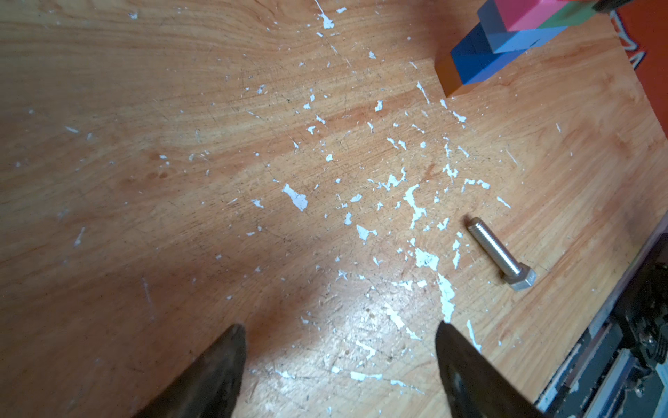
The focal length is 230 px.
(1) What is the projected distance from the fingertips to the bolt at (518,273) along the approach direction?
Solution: Roughly 3.5 inches
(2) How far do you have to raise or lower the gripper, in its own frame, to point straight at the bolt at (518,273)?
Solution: Down: 2.0 inches
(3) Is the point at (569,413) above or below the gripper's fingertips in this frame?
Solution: Below
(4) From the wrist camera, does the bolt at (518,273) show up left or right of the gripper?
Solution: Right
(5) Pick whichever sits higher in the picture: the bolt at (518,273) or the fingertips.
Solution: The bolt at (518,273)
